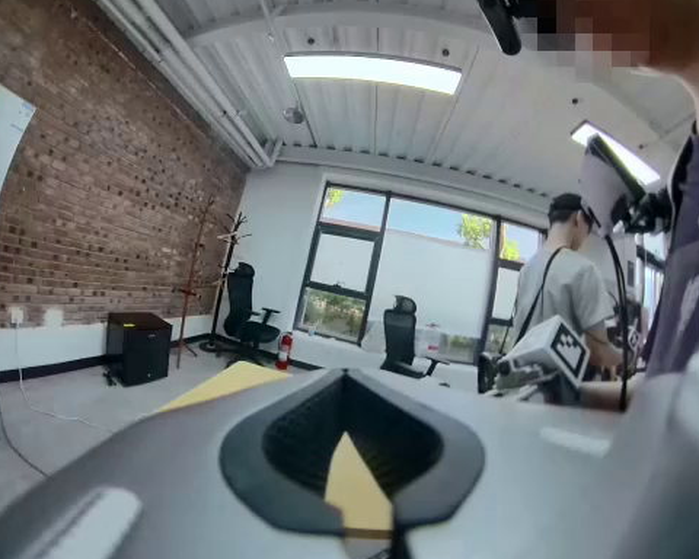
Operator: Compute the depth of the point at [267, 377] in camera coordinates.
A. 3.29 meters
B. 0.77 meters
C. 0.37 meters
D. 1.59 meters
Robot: B.
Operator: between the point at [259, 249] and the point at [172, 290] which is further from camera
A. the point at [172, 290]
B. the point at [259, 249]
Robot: B.
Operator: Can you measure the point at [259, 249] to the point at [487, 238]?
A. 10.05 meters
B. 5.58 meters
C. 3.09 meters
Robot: C.
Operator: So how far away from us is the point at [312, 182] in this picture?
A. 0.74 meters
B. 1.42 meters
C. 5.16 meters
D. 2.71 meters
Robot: D.
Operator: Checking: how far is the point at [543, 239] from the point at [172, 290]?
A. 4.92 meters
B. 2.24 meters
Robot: A.
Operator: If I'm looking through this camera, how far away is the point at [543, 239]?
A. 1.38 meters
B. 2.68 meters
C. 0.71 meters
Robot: B.
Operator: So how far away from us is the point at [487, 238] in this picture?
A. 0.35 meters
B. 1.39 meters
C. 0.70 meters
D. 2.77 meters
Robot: D.
